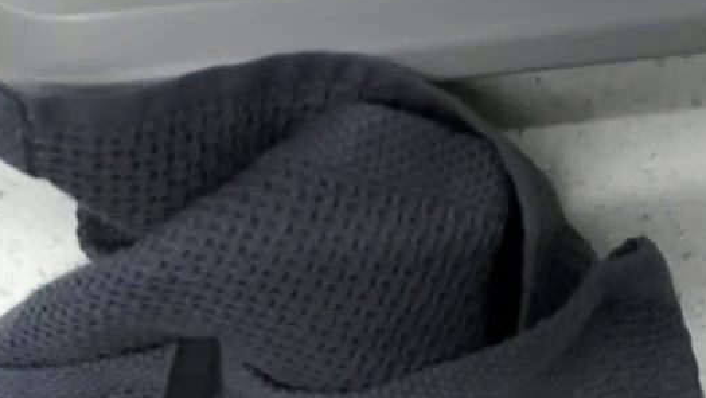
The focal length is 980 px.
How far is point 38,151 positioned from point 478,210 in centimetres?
10.4

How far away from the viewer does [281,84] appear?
23.2 cm

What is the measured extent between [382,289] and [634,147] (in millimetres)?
90

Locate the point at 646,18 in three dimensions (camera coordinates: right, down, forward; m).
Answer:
(0.070, -0.043, 0.243)

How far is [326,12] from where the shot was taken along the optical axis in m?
0.243

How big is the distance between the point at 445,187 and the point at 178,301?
0.234ft

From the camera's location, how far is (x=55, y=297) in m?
0.254

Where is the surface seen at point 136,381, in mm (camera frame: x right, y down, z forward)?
(-63, 53, 281)

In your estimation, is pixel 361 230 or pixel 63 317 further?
pixel 63 317

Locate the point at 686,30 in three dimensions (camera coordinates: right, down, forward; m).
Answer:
(0.080, -0.040, 0.244)

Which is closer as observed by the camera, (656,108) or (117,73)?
(117,73)

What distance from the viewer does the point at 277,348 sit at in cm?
24.5

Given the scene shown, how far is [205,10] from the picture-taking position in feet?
0.792

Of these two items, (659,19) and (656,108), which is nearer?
(659,19)

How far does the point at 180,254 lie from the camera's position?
0.758ft

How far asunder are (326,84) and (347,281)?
0.047 metres

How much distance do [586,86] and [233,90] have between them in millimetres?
99

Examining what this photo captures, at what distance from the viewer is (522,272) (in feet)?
0.833

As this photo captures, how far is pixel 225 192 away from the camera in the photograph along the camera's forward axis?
9.01 inches

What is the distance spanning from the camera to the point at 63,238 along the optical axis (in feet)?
0.894

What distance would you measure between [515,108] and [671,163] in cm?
5.1
